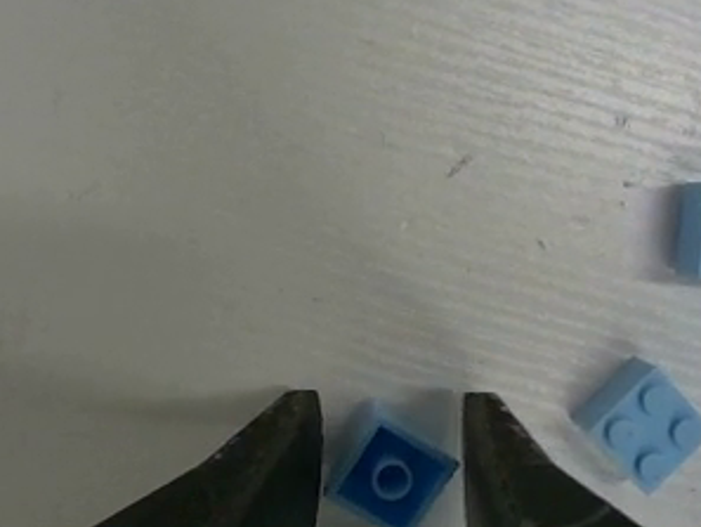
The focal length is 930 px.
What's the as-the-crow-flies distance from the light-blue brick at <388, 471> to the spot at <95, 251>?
Estimated: 5.8 centimetres.
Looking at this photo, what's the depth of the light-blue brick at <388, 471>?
Approximately 15.0 centimetres.
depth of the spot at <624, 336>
It's about 15.5 centimetres away.
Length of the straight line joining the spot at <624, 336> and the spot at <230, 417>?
Approximately 6.8 centimetres.
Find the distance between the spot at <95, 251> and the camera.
14.9 centimetres, roughly.
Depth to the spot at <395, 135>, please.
About 15.0 centimetres from the camera.
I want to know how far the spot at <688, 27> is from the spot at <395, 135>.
Looks like 5.3 centimetres.
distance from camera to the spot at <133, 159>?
That's 14.8 centimetres.
